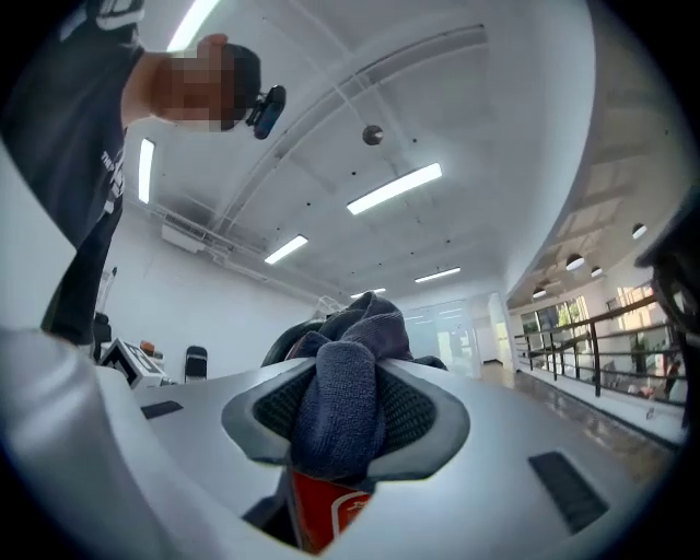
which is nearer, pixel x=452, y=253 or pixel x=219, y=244 pixel x=219, y=244
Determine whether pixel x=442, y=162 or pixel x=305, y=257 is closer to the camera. pixel x=442, y=162
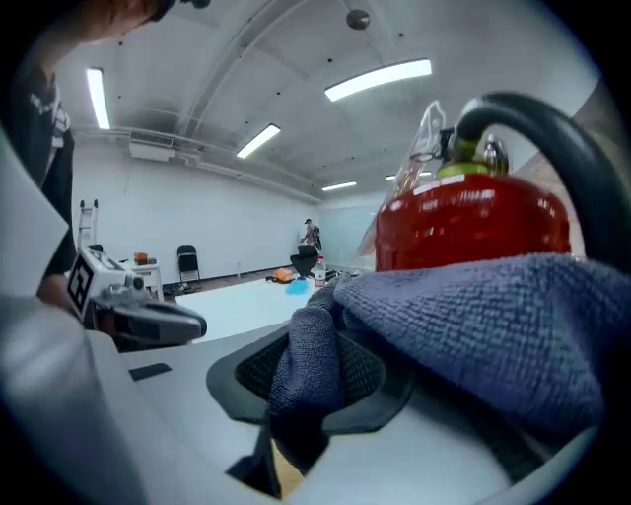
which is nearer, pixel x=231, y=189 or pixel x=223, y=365 pixel x=223, y=365
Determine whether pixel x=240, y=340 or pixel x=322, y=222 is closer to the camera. pixel x=240, y=340
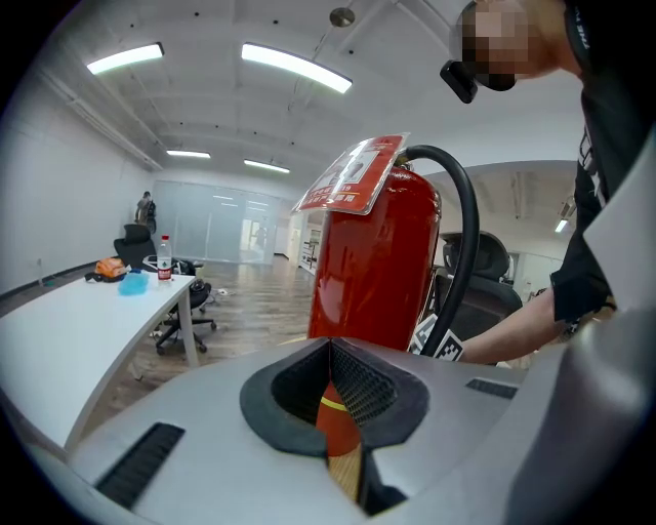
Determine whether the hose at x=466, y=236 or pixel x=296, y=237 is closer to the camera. the hose at x=466, y=236
